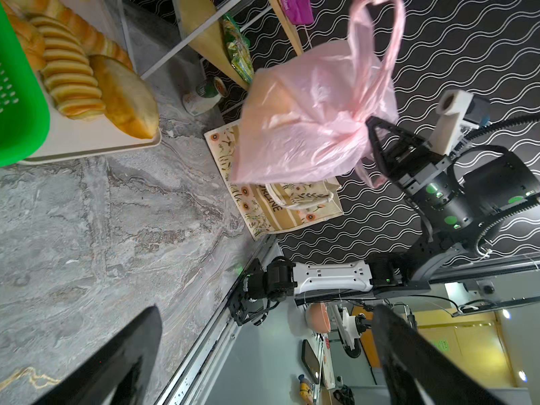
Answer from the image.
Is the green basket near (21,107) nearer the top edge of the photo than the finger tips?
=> Yes.
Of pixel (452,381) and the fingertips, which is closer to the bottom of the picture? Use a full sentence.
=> Pixel (452,381) is nearer the bottom of the picture than the fingertips.
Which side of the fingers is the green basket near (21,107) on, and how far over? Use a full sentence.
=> Laterally, the green basket lies away from the gripper tips by 10.3 in to the left.
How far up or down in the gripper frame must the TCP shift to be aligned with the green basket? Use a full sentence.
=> Looking through the wrist camera, the vertical separation between the gripper's forward line and the green basket is 2.1 in up.
